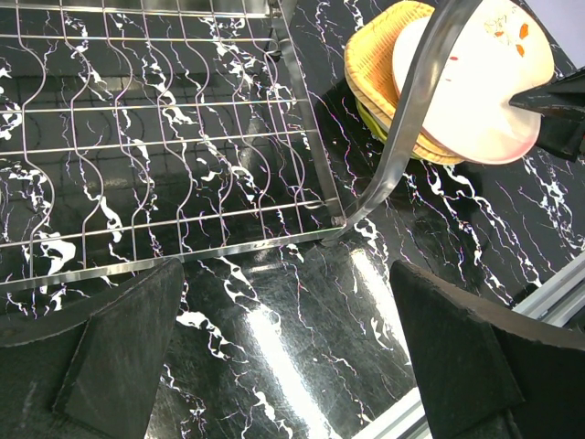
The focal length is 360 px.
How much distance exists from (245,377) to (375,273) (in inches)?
7.09

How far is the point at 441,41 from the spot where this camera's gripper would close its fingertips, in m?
0.159

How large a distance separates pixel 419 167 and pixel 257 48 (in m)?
0.266

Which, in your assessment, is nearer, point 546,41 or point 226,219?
point 226,219

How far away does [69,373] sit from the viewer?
0.072 meters

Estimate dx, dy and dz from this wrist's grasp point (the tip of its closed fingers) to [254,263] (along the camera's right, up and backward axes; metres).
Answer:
(-0.039, -0.024, -0.226)

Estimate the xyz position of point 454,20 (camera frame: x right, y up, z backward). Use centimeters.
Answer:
(8.7, 11.0, -19.2)

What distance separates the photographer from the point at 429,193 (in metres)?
0.466

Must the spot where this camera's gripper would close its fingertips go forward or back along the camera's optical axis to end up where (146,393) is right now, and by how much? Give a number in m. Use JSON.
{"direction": "back", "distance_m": 0.039}

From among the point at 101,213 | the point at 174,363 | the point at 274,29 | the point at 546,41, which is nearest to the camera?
the point at 174,363

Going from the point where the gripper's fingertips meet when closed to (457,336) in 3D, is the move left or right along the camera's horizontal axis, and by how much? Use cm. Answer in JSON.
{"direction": "right", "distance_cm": 4.4}

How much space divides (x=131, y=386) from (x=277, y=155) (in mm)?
349

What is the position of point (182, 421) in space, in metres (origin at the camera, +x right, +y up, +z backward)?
(-0.099, -0.176, -0.313)

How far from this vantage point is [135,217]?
1.174 ft

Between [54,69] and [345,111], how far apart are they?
343 millimetres

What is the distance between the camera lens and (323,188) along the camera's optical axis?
0.424m

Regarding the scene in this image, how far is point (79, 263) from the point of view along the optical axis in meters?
0.331

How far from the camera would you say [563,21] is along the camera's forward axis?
0.658m

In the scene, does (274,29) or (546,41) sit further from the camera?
(546,41)

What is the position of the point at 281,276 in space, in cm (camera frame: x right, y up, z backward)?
(-1.2, -5.7, -37.8)

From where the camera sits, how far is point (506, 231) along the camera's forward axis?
48.1 centimetres

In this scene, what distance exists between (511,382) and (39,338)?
0.301 ft

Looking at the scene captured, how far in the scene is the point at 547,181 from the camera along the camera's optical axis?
534mm

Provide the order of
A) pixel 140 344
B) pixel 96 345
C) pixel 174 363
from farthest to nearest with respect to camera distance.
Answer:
pixel 174 363
pixel 140 344
pixel 96 345

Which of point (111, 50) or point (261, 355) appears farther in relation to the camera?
point (111, 50)

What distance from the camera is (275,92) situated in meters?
0.452

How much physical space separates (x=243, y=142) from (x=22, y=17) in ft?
0.913
